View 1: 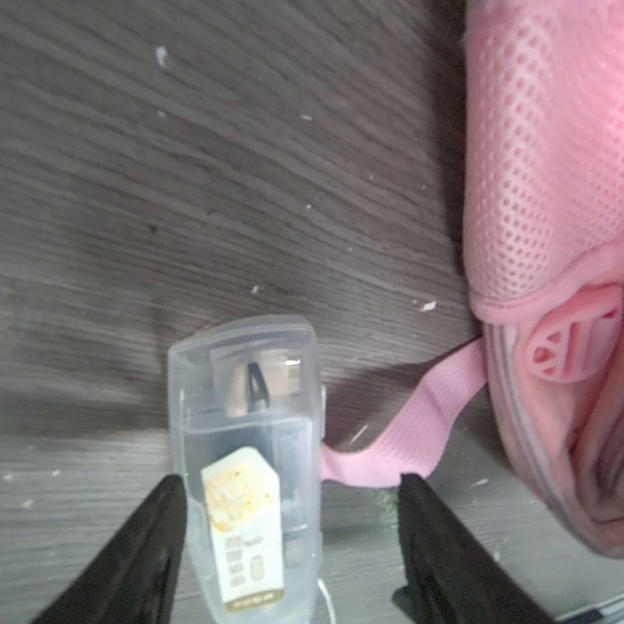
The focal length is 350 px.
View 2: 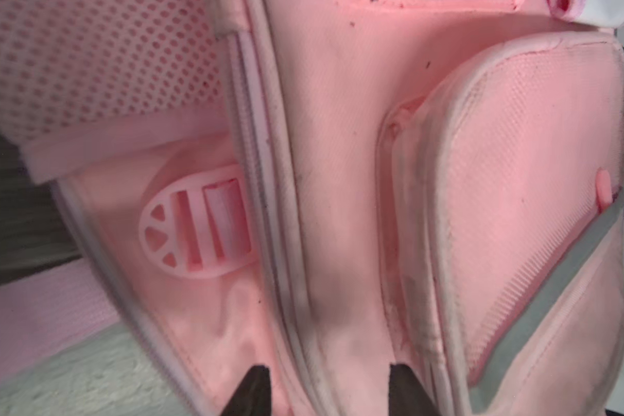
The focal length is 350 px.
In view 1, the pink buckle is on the right.
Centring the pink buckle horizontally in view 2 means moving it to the right.
